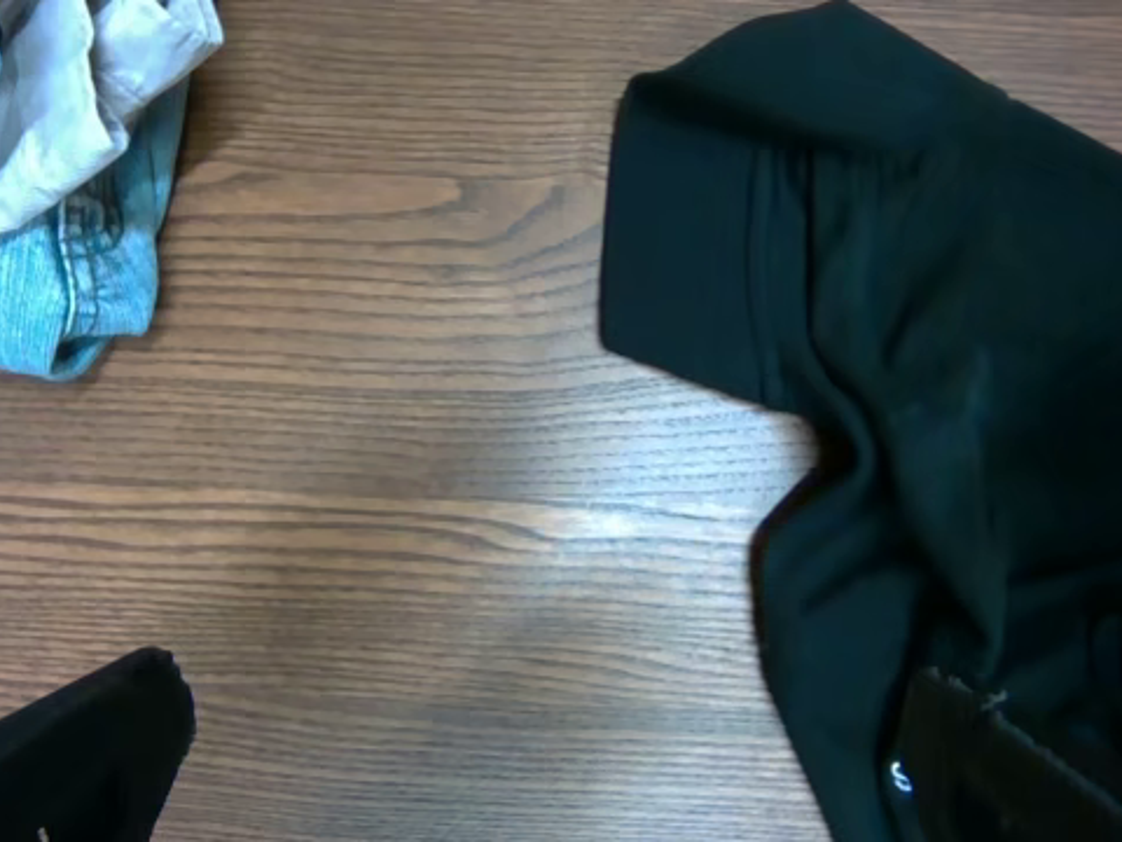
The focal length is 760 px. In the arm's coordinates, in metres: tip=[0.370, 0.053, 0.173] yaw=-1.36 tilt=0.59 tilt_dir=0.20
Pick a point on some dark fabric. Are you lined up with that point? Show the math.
Dark fabric: pixel (901, 265)
Going straight down, the gripper lands at: (536, 584)
Offset right in the image ≈ 0.136 m
Offset up in the image ≈ 0.120 m
Image right, in the arm's axes = (cos(yaw), sin(yaw)) = (cos(-1.36), sin(-1.36)) = (0.209, -0.978)
Image up, in the arm's axes = (-sin(yaw), cos(yaw)) = (0.978, 0.209)
Move = offset right × image right + offset up × image up = 0.136 × (0.209, -0.978) + 0.120 × (0.978, 0.209) = (0.146, -0.108) m
Goal = tip + move = (0.370, 0.053) + (0.146, -0.108) = (0.516, -0.055) m
Length of the move = √(0.146² + (-0.108)²) = 0.182 m
Lined up (within 0.02 m)? 0.182 ≥ 0.02, so no
